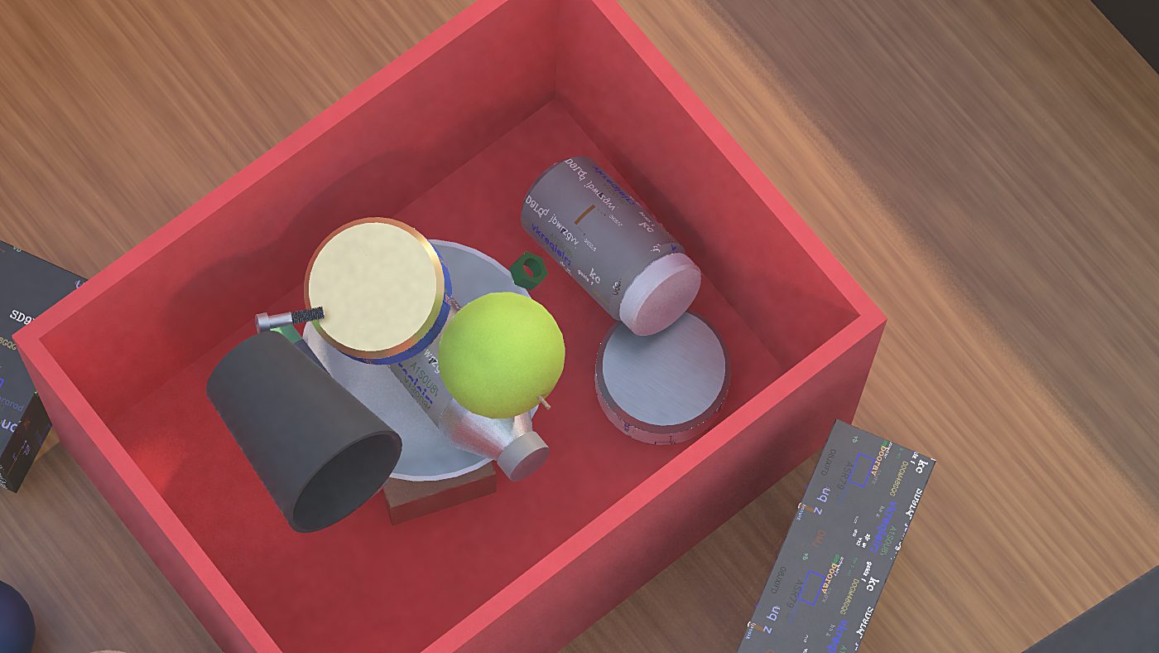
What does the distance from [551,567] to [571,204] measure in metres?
0.299

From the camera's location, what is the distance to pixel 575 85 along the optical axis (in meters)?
2.166

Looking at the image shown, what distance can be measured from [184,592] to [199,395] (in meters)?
0.146

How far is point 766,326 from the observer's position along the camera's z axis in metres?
2.145

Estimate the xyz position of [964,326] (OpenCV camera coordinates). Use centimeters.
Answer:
(24.7, 0.0, 218.8)

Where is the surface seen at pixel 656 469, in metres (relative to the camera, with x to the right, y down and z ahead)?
(0.049, 0.090, 2.152)

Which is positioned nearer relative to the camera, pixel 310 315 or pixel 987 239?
pixel 310 315

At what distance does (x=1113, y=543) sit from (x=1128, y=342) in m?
0.133

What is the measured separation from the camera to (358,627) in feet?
6.948

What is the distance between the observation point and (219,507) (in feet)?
7.019

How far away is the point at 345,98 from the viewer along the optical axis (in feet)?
6.535

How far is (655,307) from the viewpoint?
6.910ft

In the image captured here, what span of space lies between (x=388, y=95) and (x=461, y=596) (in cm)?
32.7

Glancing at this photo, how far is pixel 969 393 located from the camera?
2175mm

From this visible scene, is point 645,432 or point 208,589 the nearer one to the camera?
point 208,589

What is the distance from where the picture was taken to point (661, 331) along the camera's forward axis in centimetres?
214.3

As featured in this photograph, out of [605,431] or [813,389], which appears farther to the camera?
[605,431]
